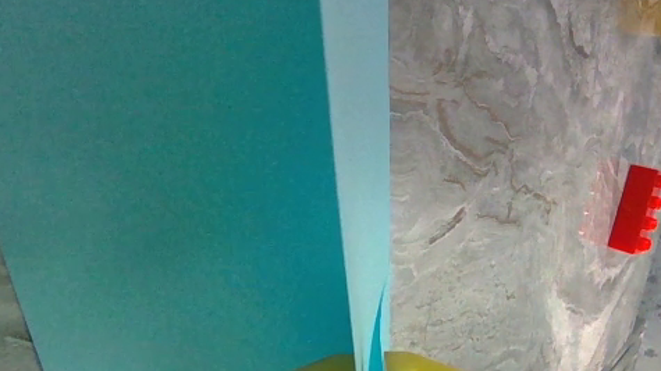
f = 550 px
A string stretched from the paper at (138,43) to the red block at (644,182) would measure 38 centimeters.
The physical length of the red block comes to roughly 6 centimeters.
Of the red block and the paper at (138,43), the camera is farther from the red block.
